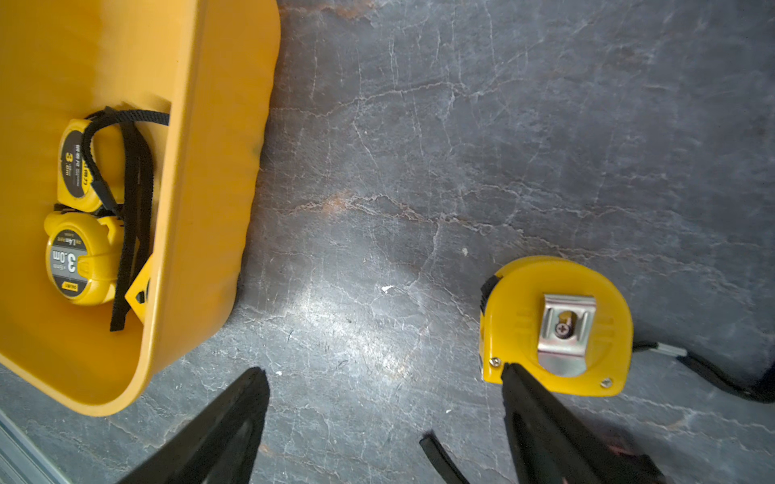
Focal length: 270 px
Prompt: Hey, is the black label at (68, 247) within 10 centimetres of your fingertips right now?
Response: No.

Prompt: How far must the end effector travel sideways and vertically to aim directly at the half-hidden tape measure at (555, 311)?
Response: Shift 7.1 centimetres to the right and 1.2 centimetres up.

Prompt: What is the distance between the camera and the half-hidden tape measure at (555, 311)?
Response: 11.2 centimetres.

